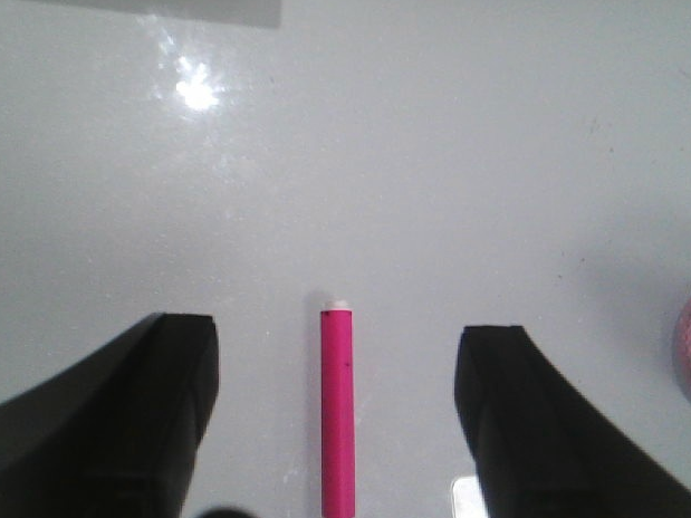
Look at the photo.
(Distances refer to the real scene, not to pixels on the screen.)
dist the spot at x=85, y=208 to the spot at x=362, y=400?
16.7 cm
Distance of the spot at x=451, y=400 from the lens?
28.0 cm
From this vantage point, how far off is the spot at x=392, y=435?
27.3 cm
